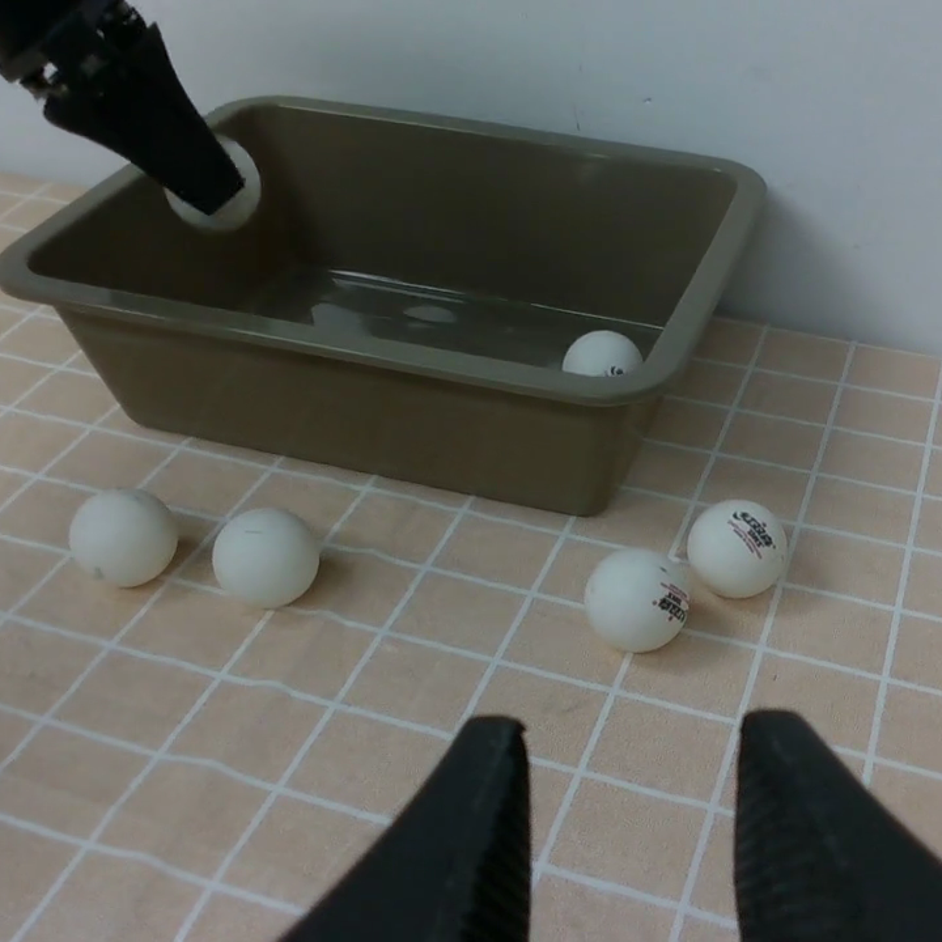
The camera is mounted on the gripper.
grip width for the ball at pixel (637, 599): 4.0 cm.
the ball at pixel (637, 599) range from camera: 44.3 cm.
